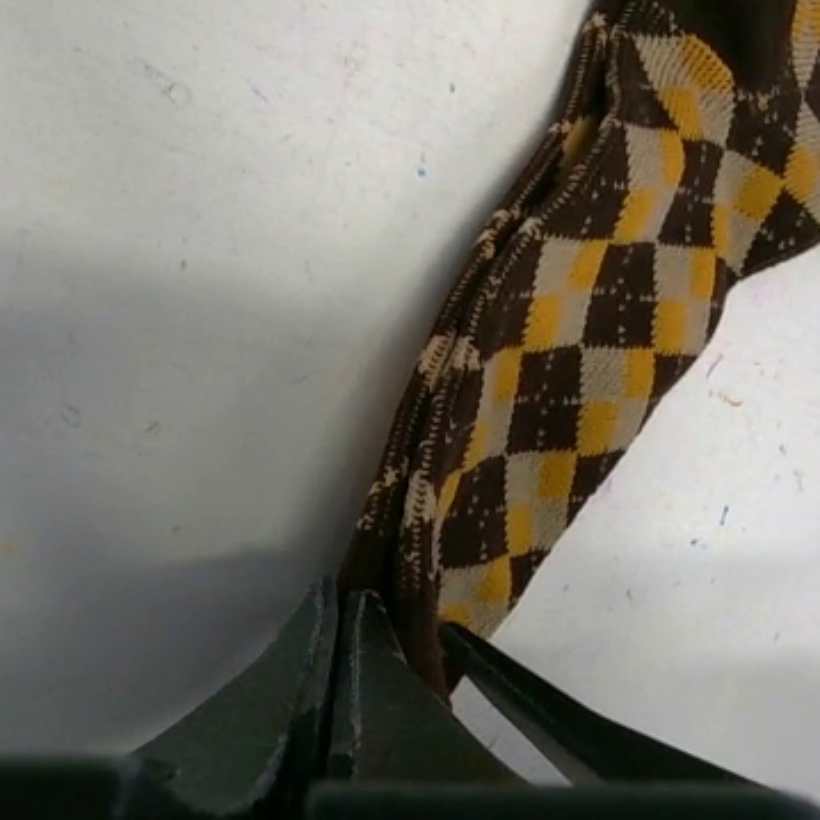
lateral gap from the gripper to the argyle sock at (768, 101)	98 mm right
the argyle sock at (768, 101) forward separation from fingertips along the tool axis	133 mm
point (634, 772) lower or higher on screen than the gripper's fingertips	lower
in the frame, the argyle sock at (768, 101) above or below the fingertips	above
